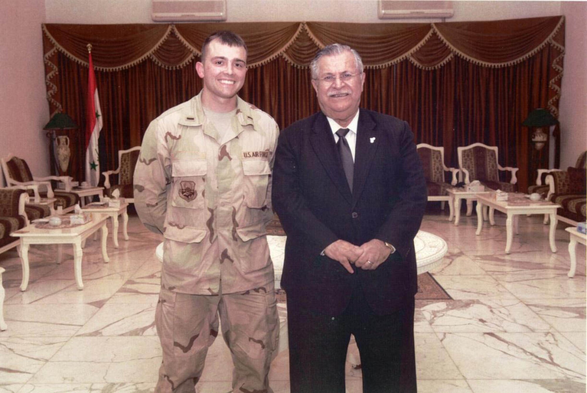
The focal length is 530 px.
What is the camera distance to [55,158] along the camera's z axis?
25.2 ft

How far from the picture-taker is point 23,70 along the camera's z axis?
704cm

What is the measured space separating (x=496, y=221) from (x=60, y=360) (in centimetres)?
575

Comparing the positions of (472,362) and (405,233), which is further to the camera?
(472,362)

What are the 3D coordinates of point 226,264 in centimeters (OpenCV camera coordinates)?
(-25, 25, 193)

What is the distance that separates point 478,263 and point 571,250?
2.67ft

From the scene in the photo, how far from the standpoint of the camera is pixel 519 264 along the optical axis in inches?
187

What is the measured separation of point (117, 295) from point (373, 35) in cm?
537

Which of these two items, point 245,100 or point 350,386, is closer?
point 350,386

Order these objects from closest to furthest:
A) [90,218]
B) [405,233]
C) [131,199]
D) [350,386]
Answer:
[405,233], [350,386], [90,218], [131,199]

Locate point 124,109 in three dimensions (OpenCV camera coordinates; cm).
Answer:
(-255, -132, 800)

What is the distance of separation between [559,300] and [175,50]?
6.07 metres

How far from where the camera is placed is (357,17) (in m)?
7.87

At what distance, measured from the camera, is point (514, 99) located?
785 centimetres

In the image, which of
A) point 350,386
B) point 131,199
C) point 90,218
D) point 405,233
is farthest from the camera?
point 131,199

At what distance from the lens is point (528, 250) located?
5.27m

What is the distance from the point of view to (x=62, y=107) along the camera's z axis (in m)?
7.86

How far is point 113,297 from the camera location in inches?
156

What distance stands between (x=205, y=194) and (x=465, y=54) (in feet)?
22.1

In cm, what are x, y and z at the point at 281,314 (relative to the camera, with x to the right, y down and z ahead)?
(-6, 65, 292)

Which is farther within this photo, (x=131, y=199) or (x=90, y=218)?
(x=131, y=199)

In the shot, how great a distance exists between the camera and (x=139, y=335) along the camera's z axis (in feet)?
10.3

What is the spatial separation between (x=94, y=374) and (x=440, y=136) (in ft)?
21.6
